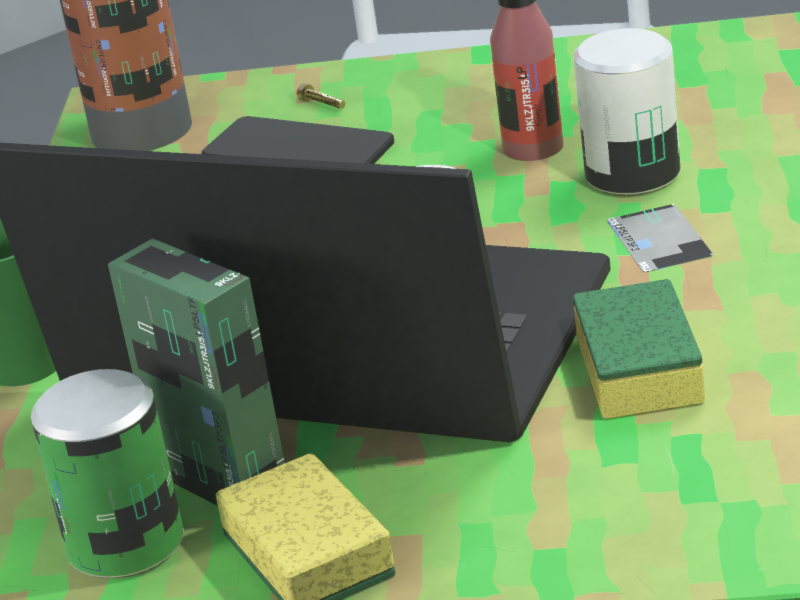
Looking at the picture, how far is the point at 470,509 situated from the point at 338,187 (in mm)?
217

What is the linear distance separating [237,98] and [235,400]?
24.81 inches

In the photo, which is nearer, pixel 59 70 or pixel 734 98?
pixel 734 98

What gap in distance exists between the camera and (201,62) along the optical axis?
4178 millimetres

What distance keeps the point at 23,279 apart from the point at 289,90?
1.667 ft

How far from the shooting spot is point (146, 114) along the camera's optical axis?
1.814m

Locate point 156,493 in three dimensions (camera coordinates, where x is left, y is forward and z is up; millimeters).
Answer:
(147, 1306, -117)

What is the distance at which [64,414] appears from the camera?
1.285 meters

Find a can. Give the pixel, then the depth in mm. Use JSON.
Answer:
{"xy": [627, 111], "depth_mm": 1612}

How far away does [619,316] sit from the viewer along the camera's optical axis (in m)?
1.438

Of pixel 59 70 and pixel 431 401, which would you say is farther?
pixel 59 70

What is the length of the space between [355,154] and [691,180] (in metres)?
0.278

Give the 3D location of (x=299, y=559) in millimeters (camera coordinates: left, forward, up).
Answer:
(59, 1261, -151)

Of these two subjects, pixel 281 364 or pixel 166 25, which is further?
pixel 166 25

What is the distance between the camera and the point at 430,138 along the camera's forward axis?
1.782 metres

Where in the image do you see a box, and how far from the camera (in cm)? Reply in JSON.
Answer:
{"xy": [199, 365], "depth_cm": 130.9}

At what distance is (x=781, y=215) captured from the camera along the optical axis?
1599 mm

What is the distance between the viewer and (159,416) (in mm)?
1374

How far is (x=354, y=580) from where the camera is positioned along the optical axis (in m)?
1.275
